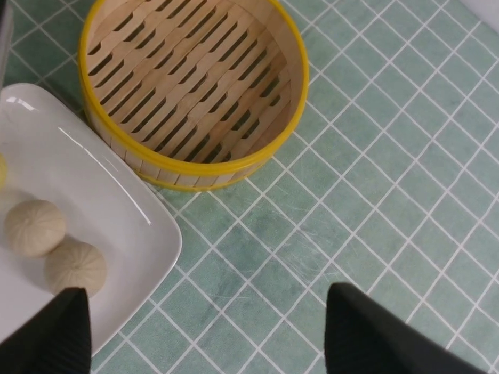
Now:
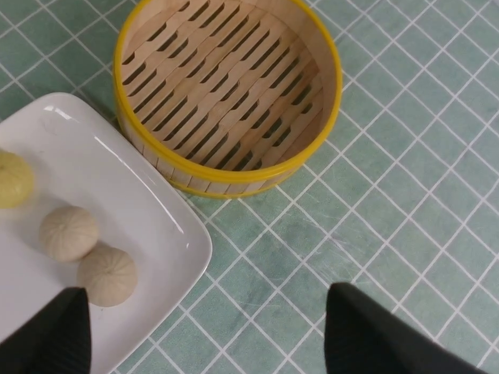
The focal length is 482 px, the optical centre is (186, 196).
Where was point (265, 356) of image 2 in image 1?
[236, 348]
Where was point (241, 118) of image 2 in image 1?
[210, 110]
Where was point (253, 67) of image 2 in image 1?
[221, 59]
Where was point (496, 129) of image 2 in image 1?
[459, 122]
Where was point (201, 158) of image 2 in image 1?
[170, 150]
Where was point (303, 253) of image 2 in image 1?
[273, 245]
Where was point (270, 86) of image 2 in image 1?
[239, 78]
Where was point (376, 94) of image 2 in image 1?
[343, 87]
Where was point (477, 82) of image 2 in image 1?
[441, 76]
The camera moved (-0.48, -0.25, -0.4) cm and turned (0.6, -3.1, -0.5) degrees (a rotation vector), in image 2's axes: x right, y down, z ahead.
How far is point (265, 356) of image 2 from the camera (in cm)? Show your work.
Match in image 1: (236, 348)
Lens distortion: small
Without the rotation = (236, 348) rotated by (-0.6, 3.1, 0.5) degrees = (261, 355)
Parallax in x = 261 − 265 = -4 px, too small to triangulate
Depth ≈ 45.4 cm
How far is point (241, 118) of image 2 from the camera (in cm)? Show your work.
Match in image 1: (210, 110)
Lens distortion: small
Without the rotation = (210, 110) rotated by (-0.6, 3.1, 0.5) degrees = (237, 115)
Parallax in x = 237 − 241 = -4 px, too small to triangulate
Depth ≈ 50.2 cm
